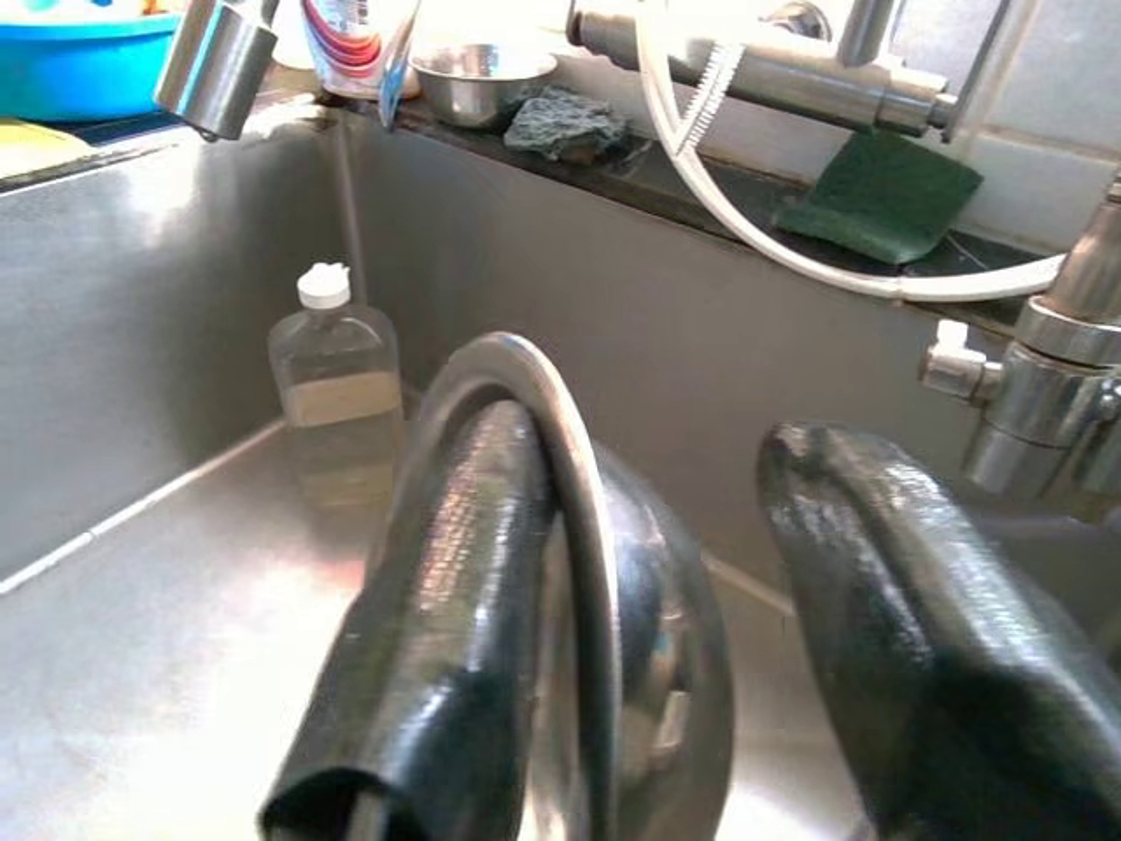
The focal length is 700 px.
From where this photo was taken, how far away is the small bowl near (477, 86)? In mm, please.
402 millimetres
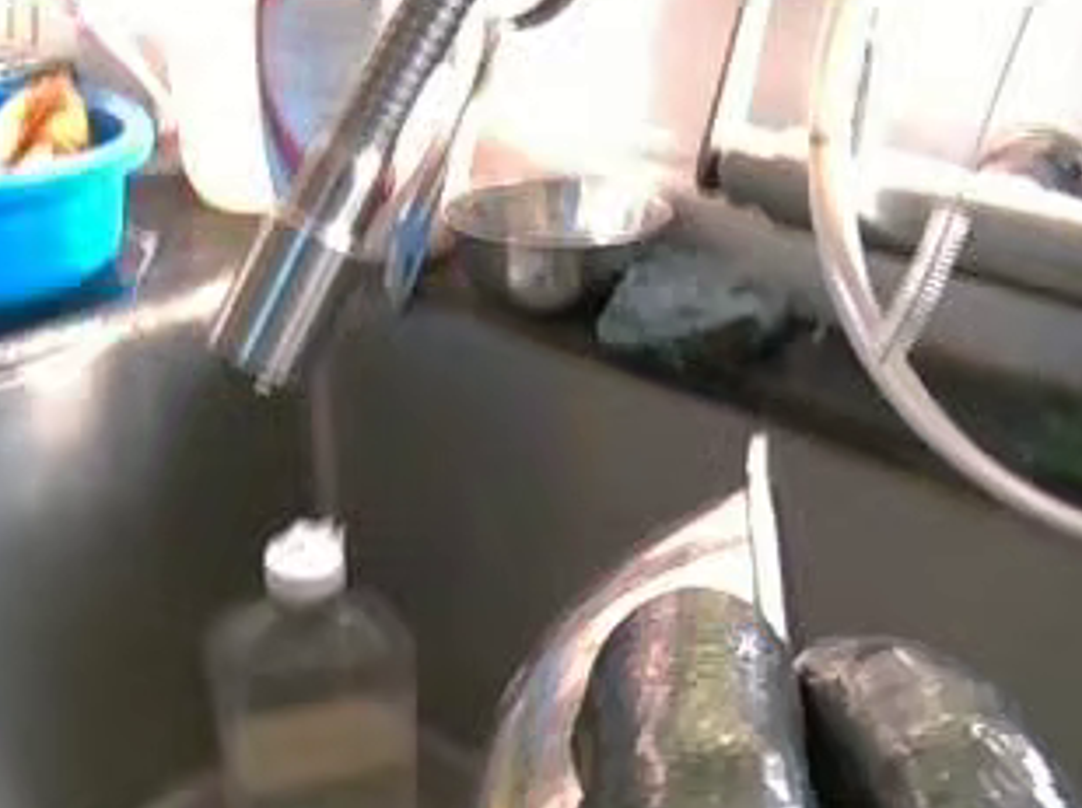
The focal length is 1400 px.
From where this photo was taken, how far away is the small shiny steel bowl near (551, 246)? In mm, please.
515 millimetres
